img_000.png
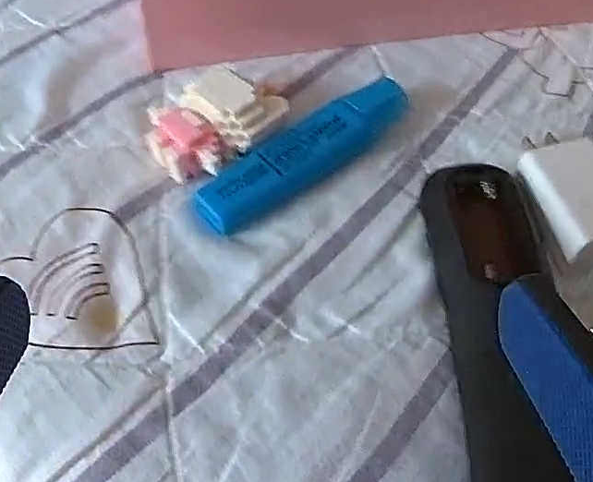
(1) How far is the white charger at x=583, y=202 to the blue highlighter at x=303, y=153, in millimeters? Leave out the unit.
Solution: 111
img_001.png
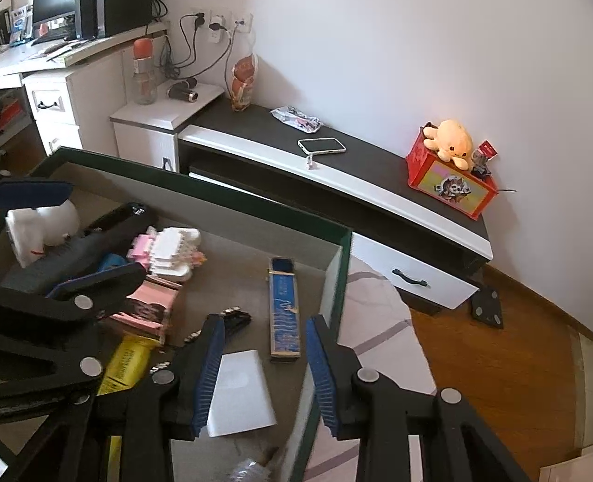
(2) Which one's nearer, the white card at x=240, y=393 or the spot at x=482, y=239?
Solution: white card at x=240, y=393
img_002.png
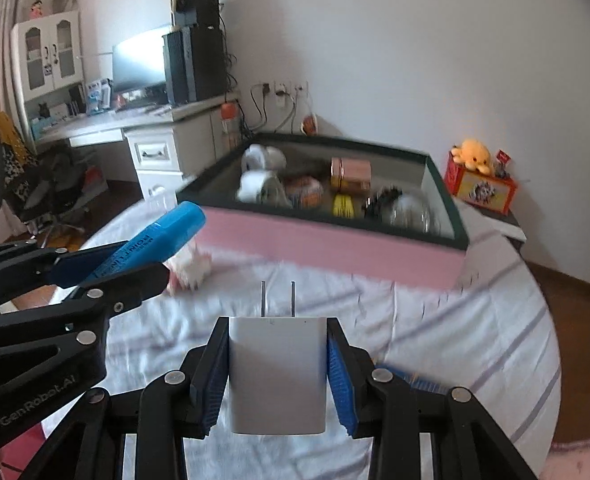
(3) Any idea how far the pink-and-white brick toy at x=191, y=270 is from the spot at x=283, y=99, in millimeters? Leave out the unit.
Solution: 1259
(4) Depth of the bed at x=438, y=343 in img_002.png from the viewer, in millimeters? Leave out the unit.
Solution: 184
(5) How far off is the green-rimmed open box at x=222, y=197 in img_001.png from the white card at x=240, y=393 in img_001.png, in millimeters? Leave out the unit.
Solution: 136
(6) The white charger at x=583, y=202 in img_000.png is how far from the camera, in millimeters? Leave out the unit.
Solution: 198
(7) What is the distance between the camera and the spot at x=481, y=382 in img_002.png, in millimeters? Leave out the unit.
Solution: 152
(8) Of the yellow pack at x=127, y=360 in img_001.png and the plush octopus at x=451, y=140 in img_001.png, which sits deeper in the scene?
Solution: plush octopus
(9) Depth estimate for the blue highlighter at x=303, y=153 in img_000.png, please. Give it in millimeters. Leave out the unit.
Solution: 219
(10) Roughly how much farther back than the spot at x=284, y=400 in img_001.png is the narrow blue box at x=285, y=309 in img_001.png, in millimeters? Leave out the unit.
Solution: 30
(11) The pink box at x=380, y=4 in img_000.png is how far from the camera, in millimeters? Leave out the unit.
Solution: 262
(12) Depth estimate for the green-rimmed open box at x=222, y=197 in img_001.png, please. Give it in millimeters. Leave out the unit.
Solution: 207
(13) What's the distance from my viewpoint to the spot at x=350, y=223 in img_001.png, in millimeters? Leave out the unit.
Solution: 931
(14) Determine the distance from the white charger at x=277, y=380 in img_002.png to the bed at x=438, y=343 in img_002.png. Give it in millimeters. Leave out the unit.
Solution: 154
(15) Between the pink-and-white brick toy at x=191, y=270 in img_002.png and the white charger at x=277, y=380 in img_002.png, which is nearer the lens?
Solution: white charger
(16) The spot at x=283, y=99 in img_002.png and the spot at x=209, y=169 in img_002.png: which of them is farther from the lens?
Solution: spot at x=283, y=99 in img_002.png
